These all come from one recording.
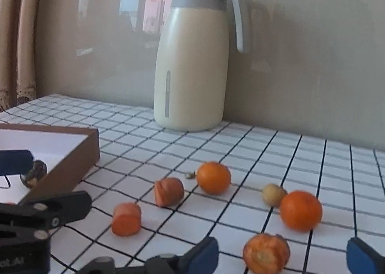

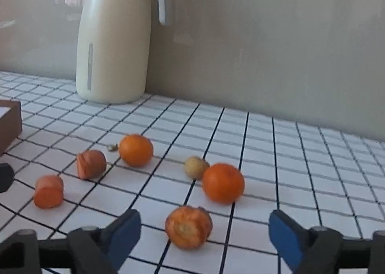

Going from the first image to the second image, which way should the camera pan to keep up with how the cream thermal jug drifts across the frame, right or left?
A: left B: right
A
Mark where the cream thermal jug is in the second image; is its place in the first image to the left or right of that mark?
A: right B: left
A
